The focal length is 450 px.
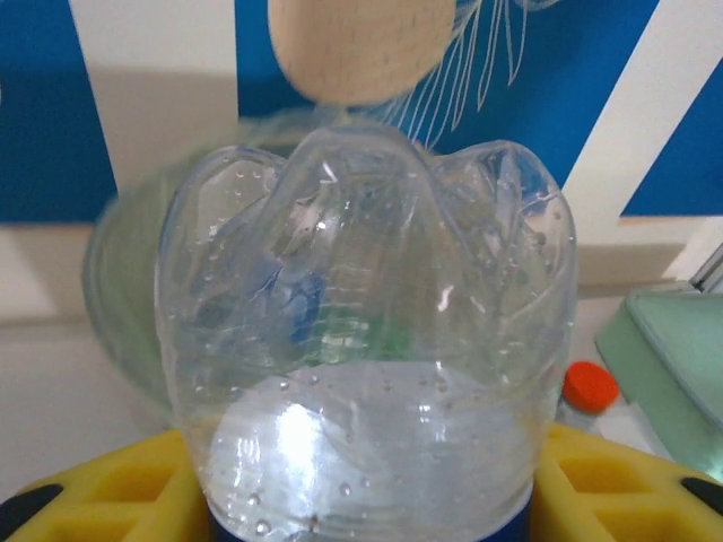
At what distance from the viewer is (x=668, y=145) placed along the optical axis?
0.580 m

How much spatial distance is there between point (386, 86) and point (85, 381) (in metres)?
0.450

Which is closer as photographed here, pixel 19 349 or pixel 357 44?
pixel 357 44

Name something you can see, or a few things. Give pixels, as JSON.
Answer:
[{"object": "clear bottle", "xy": [367, 339]}]

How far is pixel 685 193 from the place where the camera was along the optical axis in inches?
25.68

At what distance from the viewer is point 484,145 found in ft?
1.639

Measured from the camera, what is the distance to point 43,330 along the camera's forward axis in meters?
0.523

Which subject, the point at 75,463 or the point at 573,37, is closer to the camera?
the point at 75,463

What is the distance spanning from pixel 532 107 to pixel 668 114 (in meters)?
0.194

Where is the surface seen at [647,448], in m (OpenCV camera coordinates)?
(0.331, 0.207, 0.509)

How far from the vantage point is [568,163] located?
56.6 centimetres

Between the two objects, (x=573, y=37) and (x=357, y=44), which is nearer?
(x=357, y=44)

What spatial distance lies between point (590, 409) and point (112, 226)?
0.437m

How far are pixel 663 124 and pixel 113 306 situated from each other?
640 millimetres

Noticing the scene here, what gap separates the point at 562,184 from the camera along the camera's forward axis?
587 mm

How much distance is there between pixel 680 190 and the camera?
0.644 m

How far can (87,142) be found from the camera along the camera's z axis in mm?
413

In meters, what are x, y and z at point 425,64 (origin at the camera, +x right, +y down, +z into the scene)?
(0.063, -0.204, 0.439)
